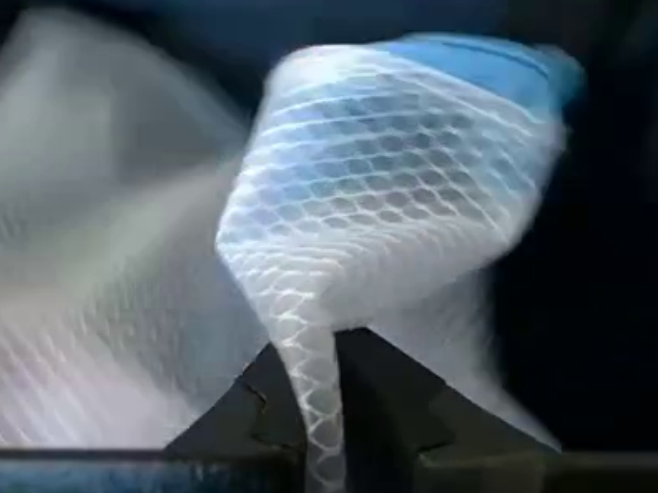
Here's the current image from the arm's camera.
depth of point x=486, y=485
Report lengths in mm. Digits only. 47
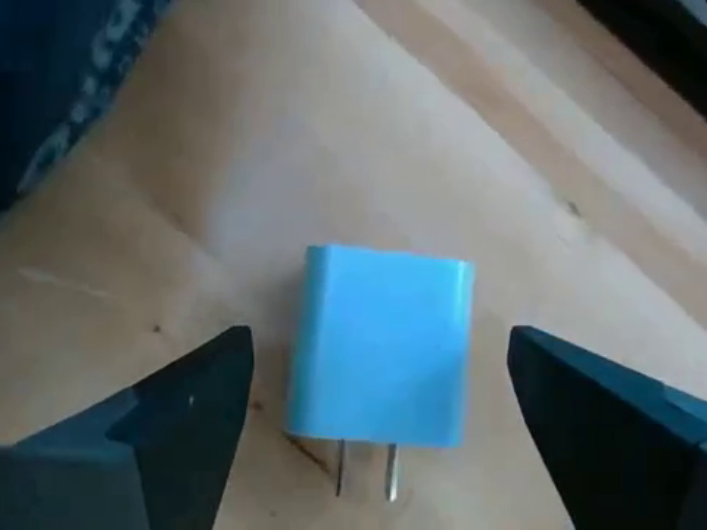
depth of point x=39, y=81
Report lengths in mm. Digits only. 74
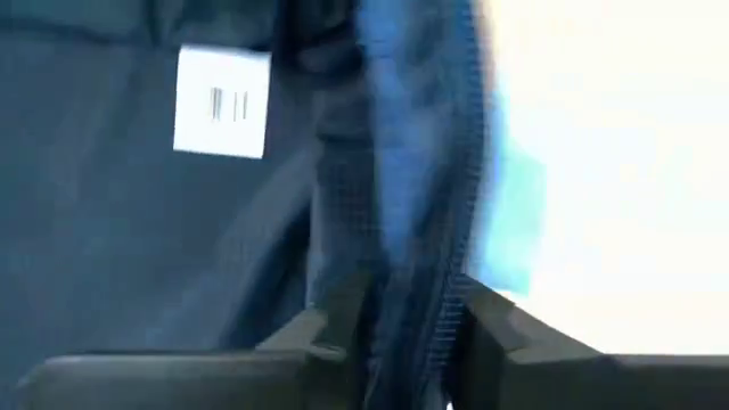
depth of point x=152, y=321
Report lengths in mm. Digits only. 143
